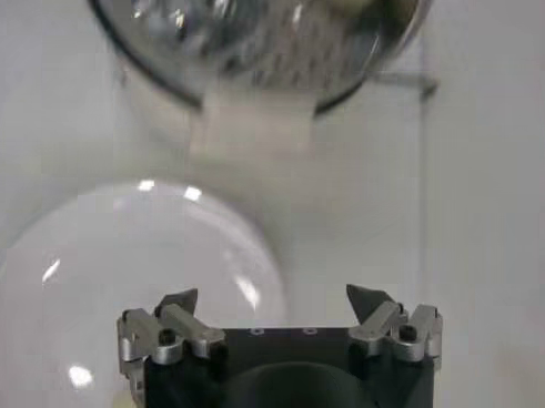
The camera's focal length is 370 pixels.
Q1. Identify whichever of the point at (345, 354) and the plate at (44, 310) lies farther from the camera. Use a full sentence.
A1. In this photo, of the point at (345, 354) and the plate at (44, 310), the more distant one is the plate at (44, 310).

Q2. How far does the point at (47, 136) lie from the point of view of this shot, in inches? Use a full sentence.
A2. The point at (47, 136) is at a depth of 15.8 in.

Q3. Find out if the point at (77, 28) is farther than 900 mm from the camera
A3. no

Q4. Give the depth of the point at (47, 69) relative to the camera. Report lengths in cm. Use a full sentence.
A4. The point at (47, 69) has a depth from the camera of 41.2 cm.

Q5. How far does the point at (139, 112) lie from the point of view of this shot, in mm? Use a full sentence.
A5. Looking through the camera, the point at (139, 112) is about 436 mm away.

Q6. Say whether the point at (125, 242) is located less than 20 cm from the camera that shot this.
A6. no

